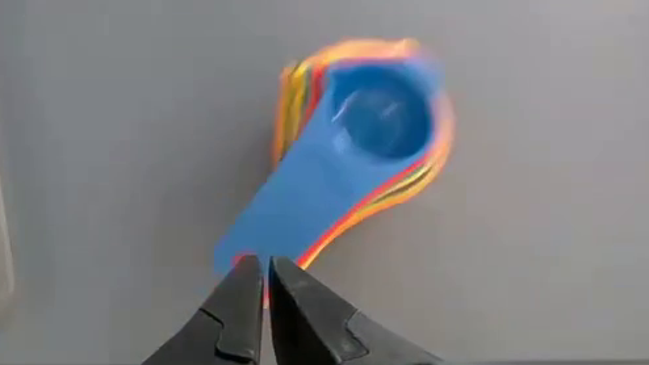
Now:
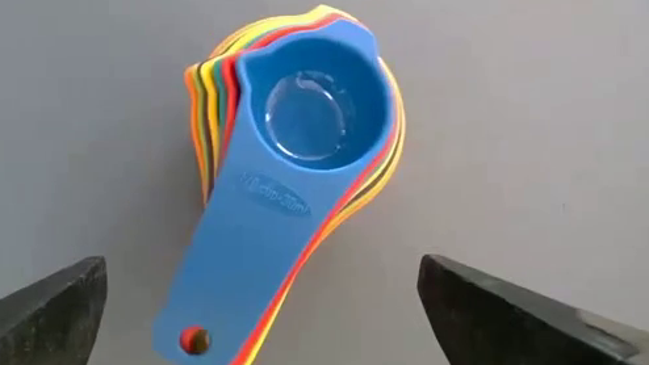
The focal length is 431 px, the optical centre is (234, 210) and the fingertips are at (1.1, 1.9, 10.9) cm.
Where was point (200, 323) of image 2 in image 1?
[250, 253]
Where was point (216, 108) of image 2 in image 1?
[300, 101]
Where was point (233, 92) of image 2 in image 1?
[315, 93]
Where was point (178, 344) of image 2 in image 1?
[231, 264]
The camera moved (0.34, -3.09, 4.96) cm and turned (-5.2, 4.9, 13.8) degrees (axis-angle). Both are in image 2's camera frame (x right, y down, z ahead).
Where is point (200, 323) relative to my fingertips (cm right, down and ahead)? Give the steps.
Same point in image 1: (250, 253)
Lens distortion: small
Corrected for the turn = (250, 253) rotated by (5.2, -4.9, -13.8) degrees = (219, 213)
Disparity in y = 213 - 323 = -110 px
Pixels from centre = 213 - 210 = 3 px
Depth = (focal length * move down - pixels from centre * move ahead) / disparity = (431 * (-3.09) - 3 * 4.96) / (-110) = (-1331.79 - 14.88) / (-110) = -1346.67 / (-110) = 12.2 cm
Right of the camera = (x - centre x) * depth / focal length = (200 - 234) * 12.2 / 431 = -1.0 cm
Down from the camera = (y - centre y) * depth / focal length = (323 - 210) * 12.2 / 431 = 3.2 cm
From the fingertips = (right, down, depth) - fingertips = (-1.0, 3.2, 12.2) - (1.1, 1.9, 10.9) = (-2.1, 1.3, 1.3) cm
Between the fingers? maybe
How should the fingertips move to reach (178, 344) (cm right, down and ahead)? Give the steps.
Same point in image 1: (231, 264)
Lens distortion: small
Corrected for the turn = (231, 264) rotated by (5.2, -4.9, -13.8) degrees = (203, 229)
Disparity in y = 229 - 344 = -115 px
Pixels from centre = 229 - 210 = 19 px
Depth = (focal length * move down - pixels from centre * move ahead) / disparity = (431 * (-3.09) - 19 * 4.96) / (-115) = (-1331.79 - 94.24) / (-115) = -1426.03 / (-115) = 12.4 cm
Right of the camera = (x - centre x) * depth / focal length = (178 - 234) * 12.4 / 431 = -1.6 cm
Down from the camera = (y - centre y) * depth / focal length = (344 - 210) * 12.4 / 431 = 3.9 cm
From the fingertips = (right, down, depth) - fingertips = (-1.6, 3.9, 12.4) - (1.1, 1.9, 10.9) = (-2.7, 2.0, 1.5) cm
Between the fingers? no
